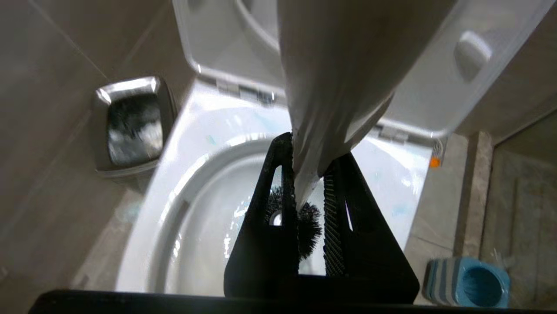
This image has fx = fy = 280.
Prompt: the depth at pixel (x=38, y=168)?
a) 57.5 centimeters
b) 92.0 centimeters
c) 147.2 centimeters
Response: a

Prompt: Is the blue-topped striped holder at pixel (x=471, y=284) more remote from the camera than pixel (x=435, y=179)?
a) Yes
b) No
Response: b

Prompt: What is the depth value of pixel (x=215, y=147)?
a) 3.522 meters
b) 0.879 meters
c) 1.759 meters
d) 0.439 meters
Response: d

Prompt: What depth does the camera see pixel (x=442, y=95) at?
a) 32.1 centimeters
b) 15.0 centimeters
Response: a

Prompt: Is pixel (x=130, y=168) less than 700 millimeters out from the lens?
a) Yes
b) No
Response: a

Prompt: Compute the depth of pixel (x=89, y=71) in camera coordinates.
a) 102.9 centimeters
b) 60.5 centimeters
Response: b

